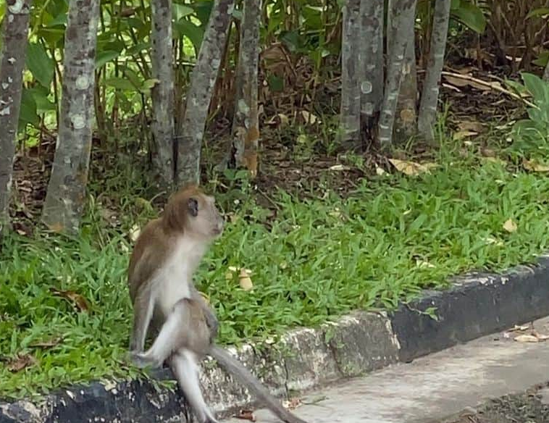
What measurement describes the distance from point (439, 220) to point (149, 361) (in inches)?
73.1

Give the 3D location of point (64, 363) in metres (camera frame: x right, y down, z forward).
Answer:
(-0.60, 0.43, 4.40)

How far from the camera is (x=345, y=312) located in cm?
509

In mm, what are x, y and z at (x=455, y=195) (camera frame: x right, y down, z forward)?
(750, -68, 6394)

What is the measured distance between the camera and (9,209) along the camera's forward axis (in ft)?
18.8

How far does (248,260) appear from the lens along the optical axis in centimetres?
548

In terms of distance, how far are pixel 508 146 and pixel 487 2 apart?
4.23 feet

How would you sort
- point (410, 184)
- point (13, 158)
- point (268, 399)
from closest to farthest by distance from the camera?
point (268, 399) < point (13, 158) < point (410, 184)

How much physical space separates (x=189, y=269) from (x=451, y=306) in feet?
3.50

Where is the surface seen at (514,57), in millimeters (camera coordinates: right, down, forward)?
(1281, -821, 8208)

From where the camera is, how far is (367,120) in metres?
6.80

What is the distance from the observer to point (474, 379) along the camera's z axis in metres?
4.92

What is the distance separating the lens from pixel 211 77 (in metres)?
5.94

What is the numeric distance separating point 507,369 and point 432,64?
2187 mm

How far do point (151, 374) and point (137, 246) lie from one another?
0.53 m

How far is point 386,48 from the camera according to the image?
22.6 feet

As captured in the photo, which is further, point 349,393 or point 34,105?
point 34,105

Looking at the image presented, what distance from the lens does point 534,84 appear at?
7.34 meters

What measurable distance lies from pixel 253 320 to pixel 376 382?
0.44m

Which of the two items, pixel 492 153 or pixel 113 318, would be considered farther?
pixel 492 153

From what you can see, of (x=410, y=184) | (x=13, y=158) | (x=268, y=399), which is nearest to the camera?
(x=268, y=399)

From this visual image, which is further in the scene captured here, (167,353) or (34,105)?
(34,105)

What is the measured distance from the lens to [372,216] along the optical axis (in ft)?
19.9
